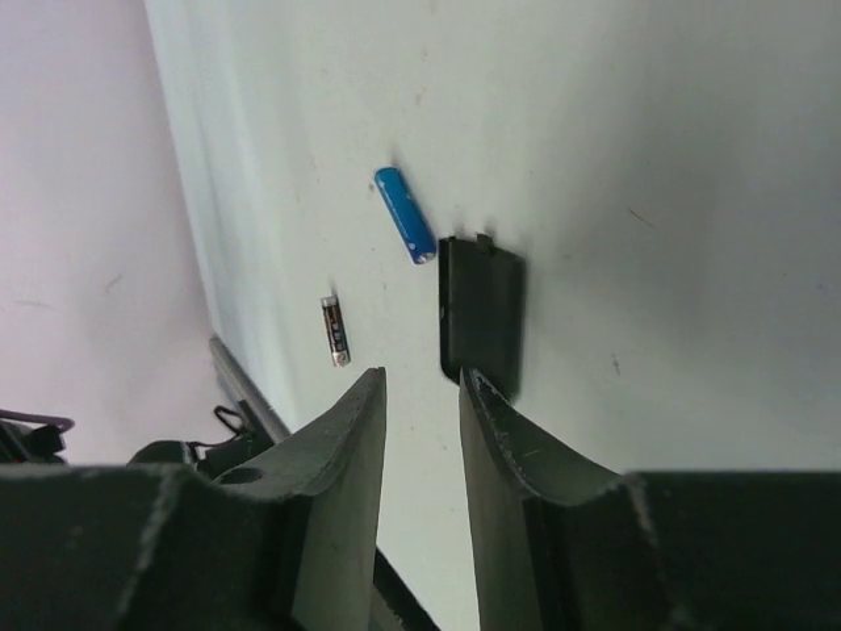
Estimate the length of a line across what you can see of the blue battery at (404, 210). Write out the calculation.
Physical span ≈ 4.3 cm
Endpoints: (385, 169), (428, 260)
Apparent span = √((428 − 385)² + (260 − 169)²) = 101 px
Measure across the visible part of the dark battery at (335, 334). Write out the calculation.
Physical span ≈ 4.3 cm
Endpoints: (328, 295), (342, 365)
Apparent span = √((342 − 328)² + (365 − 295)²) = 71 px
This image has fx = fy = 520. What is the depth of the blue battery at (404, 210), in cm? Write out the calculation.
Distance from the camera = focal length × physical span / apparent span = 520 × 4.3 / 101 = 22.1 cm
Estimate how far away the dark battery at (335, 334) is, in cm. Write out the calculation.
Distance from the camera = focal length × physical span / apparent span = 520 × 4.3 / 71 = 31.5 cm
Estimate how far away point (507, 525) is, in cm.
6.2
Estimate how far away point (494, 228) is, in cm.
17.4
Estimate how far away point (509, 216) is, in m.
0.167
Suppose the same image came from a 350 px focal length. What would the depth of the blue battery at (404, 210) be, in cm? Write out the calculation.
Distance from the camera = focal length × physical span / apparent span = 350 × 4.3 / 101 = 14.9 cm
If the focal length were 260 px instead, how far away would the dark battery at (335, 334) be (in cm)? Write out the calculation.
Distance from the camera = focal length × physical span / apparent span = 260 × 4.3 / 71 = 15.7 cm
